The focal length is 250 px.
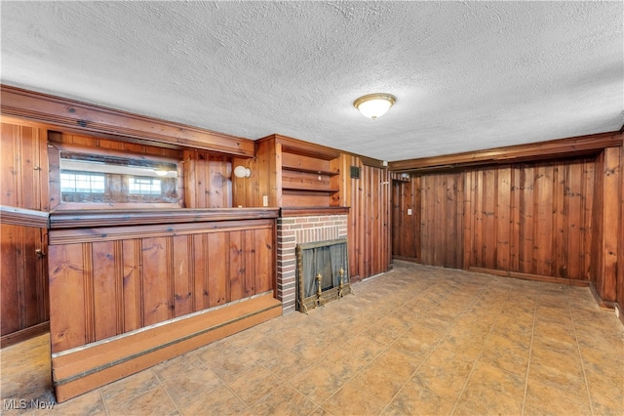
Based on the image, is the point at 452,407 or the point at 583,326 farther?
the point at 583,326

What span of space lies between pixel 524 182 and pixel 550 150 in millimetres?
1020

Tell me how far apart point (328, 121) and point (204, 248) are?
73.6 inches

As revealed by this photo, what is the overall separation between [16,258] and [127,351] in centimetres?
155

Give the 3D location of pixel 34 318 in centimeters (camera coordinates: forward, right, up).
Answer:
(252, -275, -110)

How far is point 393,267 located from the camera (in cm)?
540

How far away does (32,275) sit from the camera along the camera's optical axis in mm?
2494

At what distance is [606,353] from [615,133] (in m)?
2.57

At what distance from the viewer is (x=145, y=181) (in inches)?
116

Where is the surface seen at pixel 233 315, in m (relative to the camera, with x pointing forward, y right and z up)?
(2.66, -0.82, -1.13)

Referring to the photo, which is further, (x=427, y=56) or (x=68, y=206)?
(x=68, y=206)

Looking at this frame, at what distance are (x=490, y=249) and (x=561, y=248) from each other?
953mm

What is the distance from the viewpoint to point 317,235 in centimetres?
356

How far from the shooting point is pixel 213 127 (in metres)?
2.92

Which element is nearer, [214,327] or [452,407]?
[452,407]

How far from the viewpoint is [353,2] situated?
112 cm

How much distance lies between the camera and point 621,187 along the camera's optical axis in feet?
9.83

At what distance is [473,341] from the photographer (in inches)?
95.3

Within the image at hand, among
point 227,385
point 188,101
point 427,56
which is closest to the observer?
point 427,56

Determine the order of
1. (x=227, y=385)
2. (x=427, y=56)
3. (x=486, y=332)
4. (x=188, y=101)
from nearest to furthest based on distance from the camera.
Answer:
(x=427, y=56) → (x=227, y=385) → (x=188, y=101) → (x=486, y=332)

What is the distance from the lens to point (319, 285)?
3.34 meters

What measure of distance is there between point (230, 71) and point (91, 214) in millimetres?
1522

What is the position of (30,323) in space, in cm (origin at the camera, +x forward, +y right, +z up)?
(250, -276, -113)
